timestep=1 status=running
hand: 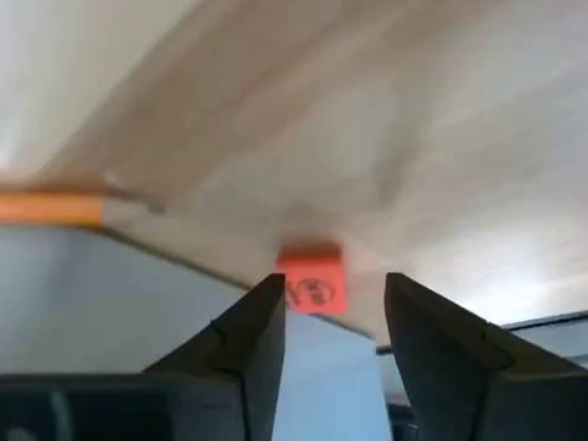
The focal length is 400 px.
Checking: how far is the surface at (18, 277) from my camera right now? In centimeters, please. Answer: 9.5
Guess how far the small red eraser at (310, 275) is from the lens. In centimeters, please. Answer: 11.6
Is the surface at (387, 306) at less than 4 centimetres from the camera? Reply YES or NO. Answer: NO
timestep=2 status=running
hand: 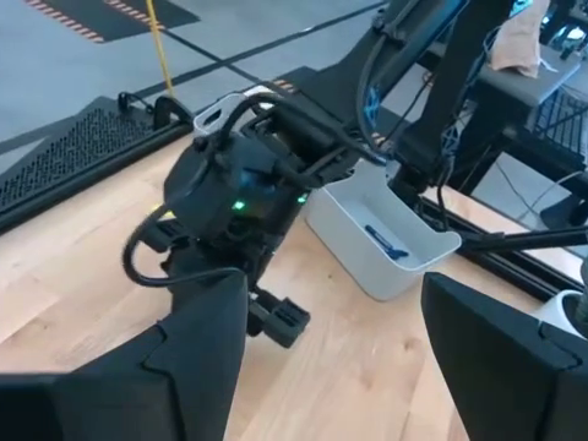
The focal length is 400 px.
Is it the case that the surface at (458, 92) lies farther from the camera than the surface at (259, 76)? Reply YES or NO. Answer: NO
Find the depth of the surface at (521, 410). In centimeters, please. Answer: 6.6
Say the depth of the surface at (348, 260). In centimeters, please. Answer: 54.2
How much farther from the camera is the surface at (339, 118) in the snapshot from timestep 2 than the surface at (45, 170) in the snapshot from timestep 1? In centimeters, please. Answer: 22.9
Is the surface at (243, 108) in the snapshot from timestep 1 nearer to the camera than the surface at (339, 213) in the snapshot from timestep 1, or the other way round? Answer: surface at (243, 108) in the snapshot from timestep 1
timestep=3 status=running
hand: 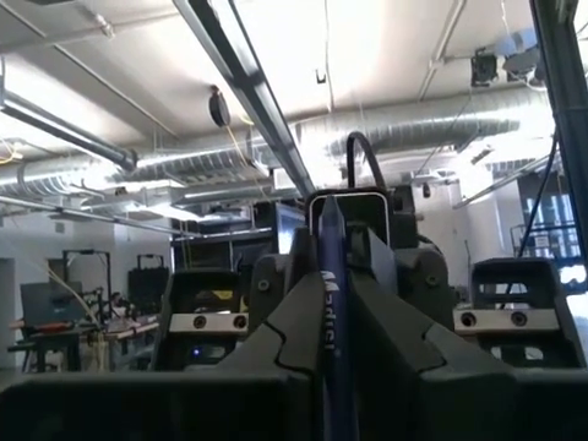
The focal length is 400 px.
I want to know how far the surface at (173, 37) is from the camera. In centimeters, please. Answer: 301.0
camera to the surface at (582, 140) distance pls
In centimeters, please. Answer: 50.6
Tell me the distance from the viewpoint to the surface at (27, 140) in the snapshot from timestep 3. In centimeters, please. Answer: 396.7
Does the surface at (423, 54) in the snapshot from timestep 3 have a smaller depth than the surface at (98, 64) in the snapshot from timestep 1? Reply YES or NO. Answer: NO
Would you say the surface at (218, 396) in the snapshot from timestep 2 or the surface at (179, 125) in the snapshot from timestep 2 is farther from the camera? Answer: surface at (179, 125) in the snapshot from timestep 2
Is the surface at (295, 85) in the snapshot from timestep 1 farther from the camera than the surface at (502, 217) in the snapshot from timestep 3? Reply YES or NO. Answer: NO
